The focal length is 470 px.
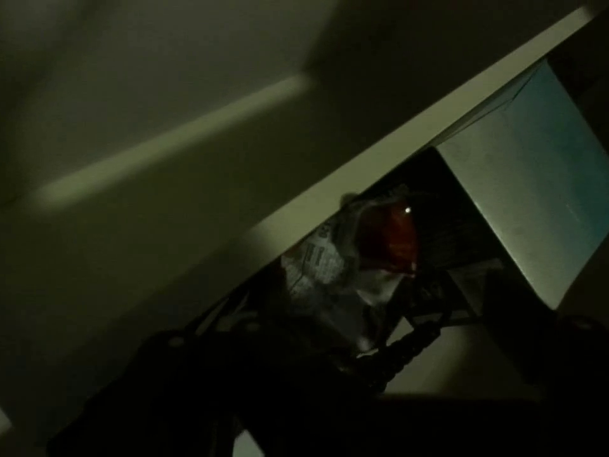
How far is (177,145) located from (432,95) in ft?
1.486

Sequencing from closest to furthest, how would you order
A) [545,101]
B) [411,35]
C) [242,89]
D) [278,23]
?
[545,101] → [278,23] → [242,89] → [411,35]

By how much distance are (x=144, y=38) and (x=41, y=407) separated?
1.015 feet

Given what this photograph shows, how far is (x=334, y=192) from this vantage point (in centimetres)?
17.2

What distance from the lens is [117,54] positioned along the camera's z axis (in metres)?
0.348

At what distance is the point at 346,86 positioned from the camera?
76.2 cm

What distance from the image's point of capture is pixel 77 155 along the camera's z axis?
1.532 feet

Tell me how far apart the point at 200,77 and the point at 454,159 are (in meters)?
0.336

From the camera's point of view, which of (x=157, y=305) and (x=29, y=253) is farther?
(x=29, y=253)

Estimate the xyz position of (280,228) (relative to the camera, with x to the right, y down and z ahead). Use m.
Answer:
(-0.008, 0.000, 0.156)

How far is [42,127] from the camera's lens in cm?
37.7

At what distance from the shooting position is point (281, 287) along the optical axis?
0.484ft

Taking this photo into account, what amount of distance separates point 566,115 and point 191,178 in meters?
0.412

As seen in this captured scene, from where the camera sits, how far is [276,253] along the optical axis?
0.498 feet

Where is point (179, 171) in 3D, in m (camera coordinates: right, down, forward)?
(-0.152, -0.069, 0.566)

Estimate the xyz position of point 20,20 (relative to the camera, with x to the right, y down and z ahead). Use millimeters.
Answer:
(-156, -114, 256)

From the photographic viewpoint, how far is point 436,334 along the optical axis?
0.280m

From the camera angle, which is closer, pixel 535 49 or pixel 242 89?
pixel 535 49

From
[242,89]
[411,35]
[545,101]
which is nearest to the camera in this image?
[545,101]

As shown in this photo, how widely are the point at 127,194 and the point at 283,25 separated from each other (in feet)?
0.833

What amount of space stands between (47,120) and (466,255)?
0.332m

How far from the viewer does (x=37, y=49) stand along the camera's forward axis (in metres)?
0.286

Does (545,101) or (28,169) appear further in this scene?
(28,169)
